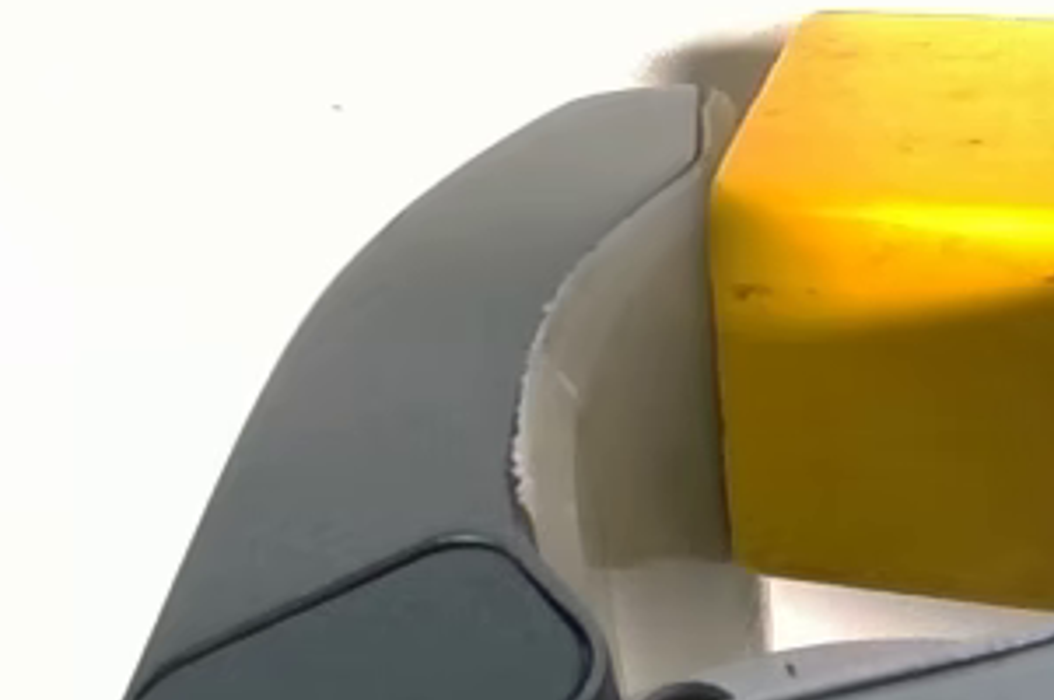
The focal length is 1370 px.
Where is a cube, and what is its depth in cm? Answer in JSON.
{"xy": [975, 302], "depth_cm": 10.1}
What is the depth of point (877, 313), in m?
0.104
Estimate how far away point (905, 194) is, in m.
0.101
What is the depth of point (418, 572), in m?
0.073
